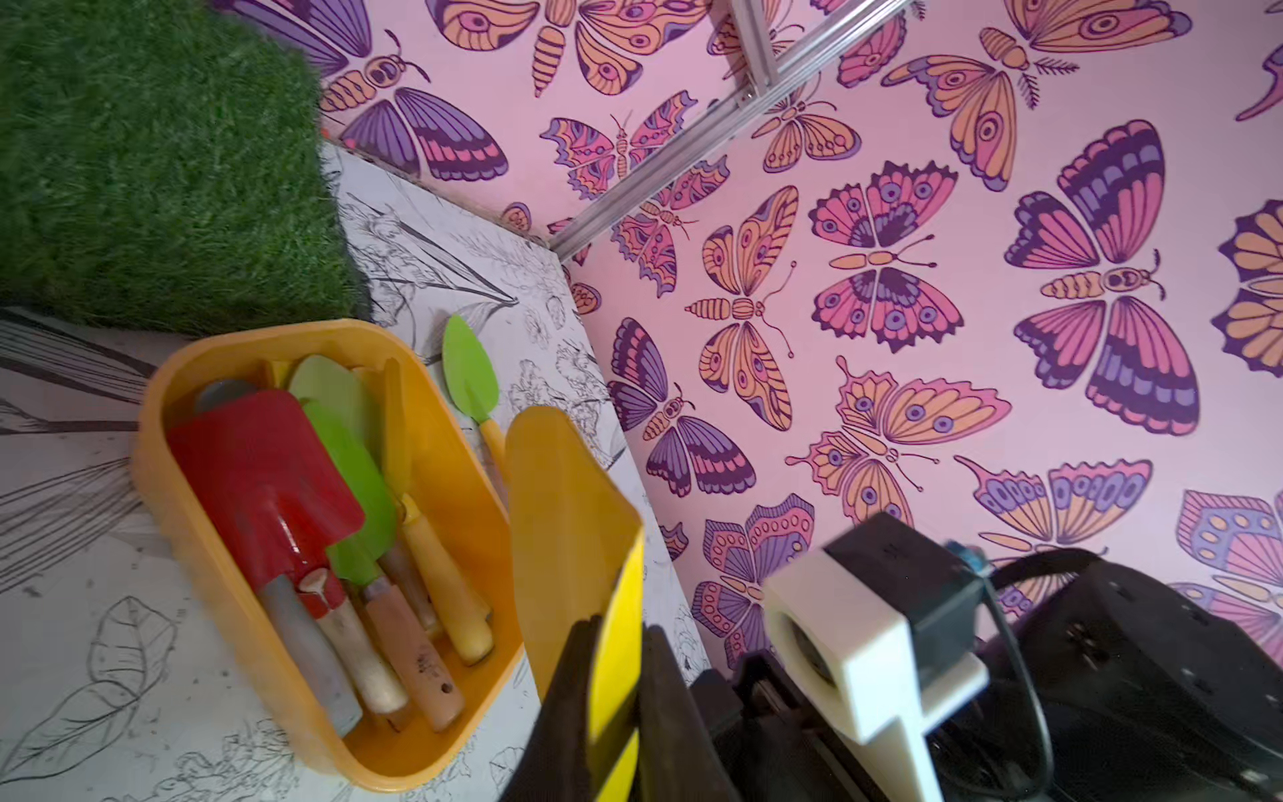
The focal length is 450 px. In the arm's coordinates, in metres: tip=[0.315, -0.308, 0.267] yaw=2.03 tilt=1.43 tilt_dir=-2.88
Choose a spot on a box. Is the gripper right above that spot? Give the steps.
Box: at (208, 576)
Going straight down, the gripper lands at: (152, 801)
Error right in the image ~ -0.039 m (measured in the arm's xy plane; from this camera angle, the point appears right of the landing spot)
Error up in the image ~ 0.066 m
Image right, in the arm's axes = (cos(yaw), sin(yaw)) = (cos(2.03), sin(2.03)) = (-0.443, 0.896)
Image up, in the arm's axes = (-sin(yaw), cos(yaw)) = (-0.896, -0.443)
Move = error right * image right + error up * image up = -0.039 * (-0.443, 0.896) + 0.066 * (-0.896, -0.443) = (-0.042, -0.064) m
Target = tip + move = (0.315, -0.308) + (-0.042, -0.064) = (0.273, -0.372) m
Length of the move = sqrt((-0.042)**2 + (-0.064)**2) = 0.077 m
Lined up (within 0.02 m)? 0.077 >= 0.02, so no
